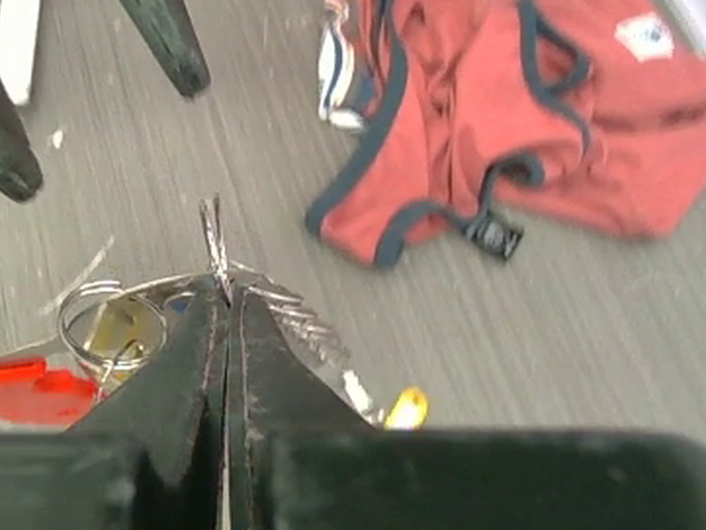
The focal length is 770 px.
The spot at pixel [478, 253] has a depth from the camera of 24.8 inches.
The spot at pixel [480, 421] has a depth from the camera of 22.8 inches.
The spot at pixel [317, 198] has a depth from the camera of 23.3 inches.
The spot at pixel [703, 233] has a depth from the camera of 27.2 inches.
The spot at pixel [220, 204] has a depth from the camera of 23.1 inches.
The spot at pixel [650, 4] has a depth from the camera of 28.1 inches.
Straight-line distance, the spot at pixel [650, 4] to the spot at pixel [317, 198]: 14.4 inches.
The spot at pixel [327, 135] lies at roughly 24.9 inches from the camera.
